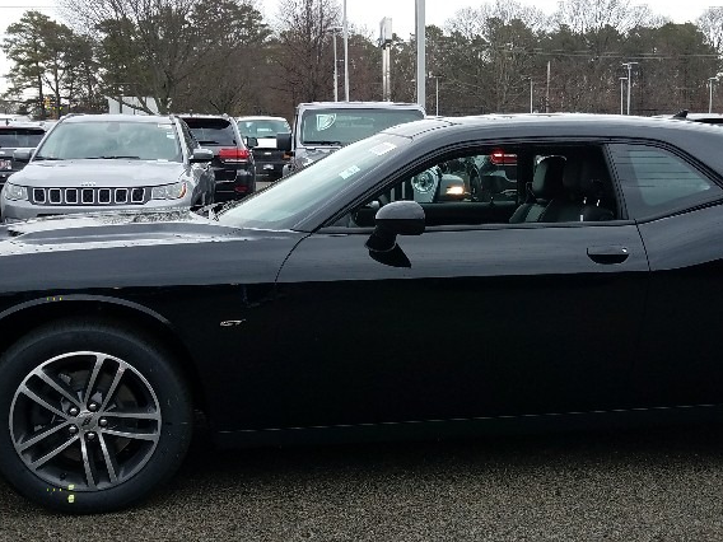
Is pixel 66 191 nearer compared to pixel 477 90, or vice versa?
pixel 66 191

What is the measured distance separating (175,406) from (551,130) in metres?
1.93

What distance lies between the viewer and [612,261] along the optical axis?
165 inches

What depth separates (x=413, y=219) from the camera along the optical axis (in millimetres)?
3991

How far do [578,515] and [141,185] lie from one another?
6716mm

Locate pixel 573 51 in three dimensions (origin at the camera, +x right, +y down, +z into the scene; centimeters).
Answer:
(1290, -1333, 6471)

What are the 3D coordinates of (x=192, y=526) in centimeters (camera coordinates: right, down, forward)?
(-62, 94, 391)

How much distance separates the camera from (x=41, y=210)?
986 cm

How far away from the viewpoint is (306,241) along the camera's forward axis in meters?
4.13

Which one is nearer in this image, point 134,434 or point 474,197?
point 134,434

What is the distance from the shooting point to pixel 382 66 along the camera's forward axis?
63106 mm

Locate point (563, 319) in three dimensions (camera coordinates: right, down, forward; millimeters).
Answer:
(798, 193, 4154)

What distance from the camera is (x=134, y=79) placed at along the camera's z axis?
5088cm

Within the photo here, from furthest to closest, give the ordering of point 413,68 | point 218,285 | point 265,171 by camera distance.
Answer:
point 413,68 > point 265,171 > point 218,285

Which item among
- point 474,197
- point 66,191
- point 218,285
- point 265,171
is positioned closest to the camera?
point 218,285

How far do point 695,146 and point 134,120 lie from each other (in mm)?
8219

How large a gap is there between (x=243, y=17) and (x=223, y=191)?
123 feet

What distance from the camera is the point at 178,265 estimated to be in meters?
4.05

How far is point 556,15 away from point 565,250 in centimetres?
6724

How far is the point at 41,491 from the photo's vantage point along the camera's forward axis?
3.99m

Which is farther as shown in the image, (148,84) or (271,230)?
(148,84)

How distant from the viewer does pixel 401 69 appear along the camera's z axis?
70.1 m

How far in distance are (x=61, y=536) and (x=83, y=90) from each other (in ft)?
200
